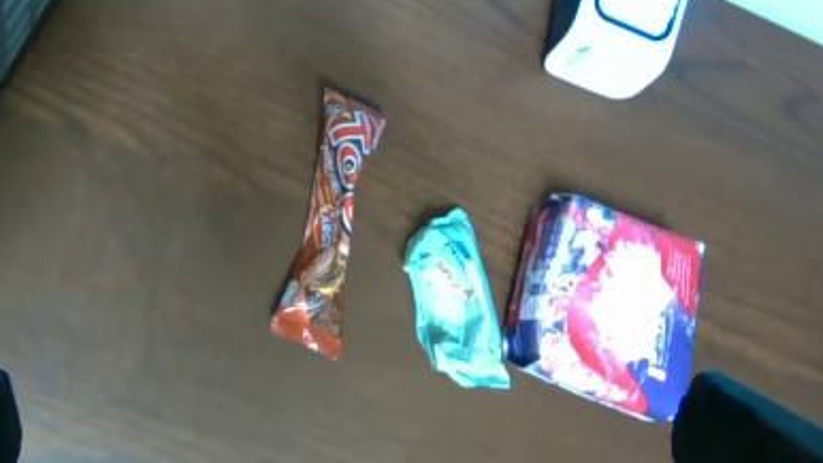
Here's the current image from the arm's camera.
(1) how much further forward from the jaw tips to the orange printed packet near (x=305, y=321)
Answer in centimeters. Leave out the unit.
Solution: 28.3
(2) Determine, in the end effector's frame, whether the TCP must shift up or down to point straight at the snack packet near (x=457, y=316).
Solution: down
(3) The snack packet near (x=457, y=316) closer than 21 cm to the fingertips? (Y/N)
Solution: N.
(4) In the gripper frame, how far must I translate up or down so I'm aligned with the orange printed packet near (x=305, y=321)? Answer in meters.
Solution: 0.212 down
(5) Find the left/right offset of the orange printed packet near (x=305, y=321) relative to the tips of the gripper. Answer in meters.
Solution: 0.022 left
